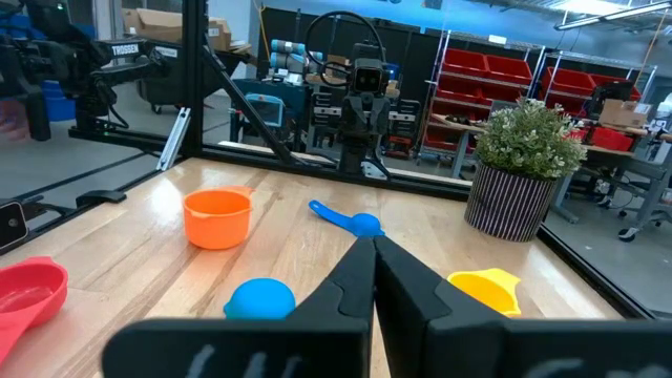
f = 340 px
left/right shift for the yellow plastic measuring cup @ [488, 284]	Right by 0.159 m.
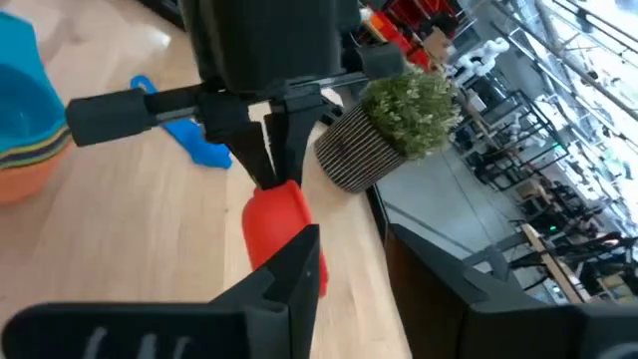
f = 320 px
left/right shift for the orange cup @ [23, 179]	Left by 0.189 m.
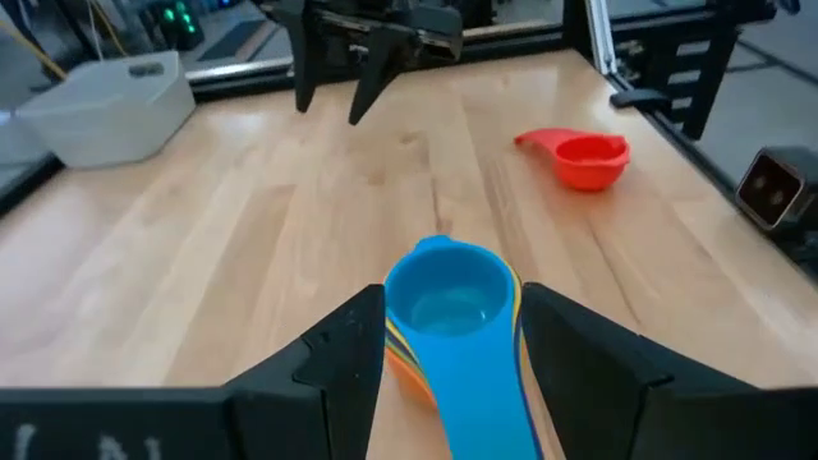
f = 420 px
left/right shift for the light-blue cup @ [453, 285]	Right by 0.013 m.
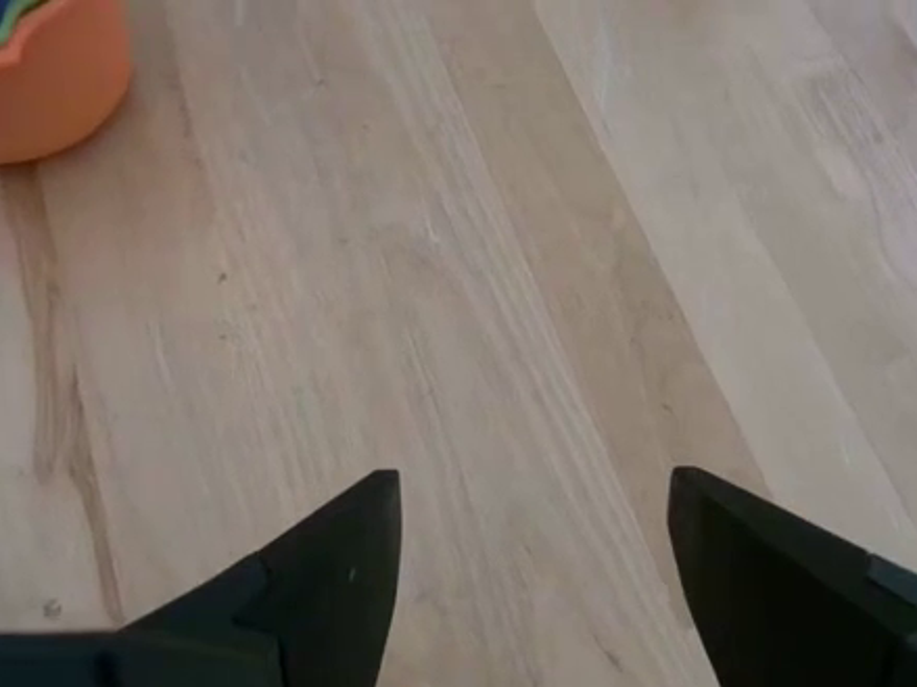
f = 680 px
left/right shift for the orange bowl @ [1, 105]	Left by 0.128 m.
